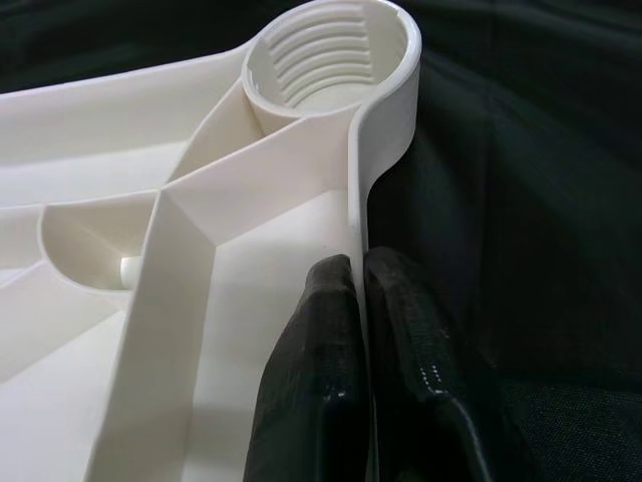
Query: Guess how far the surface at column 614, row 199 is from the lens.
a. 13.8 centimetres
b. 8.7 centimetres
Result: a
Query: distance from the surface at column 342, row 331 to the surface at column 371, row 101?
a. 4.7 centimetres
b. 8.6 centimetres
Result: b
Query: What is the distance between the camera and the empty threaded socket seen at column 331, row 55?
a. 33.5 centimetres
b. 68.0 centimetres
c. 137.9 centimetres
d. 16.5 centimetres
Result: d
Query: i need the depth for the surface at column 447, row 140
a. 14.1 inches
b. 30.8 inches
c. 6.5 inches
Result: c
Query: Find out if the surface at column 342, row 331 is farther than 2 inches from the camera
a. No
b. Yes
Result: b
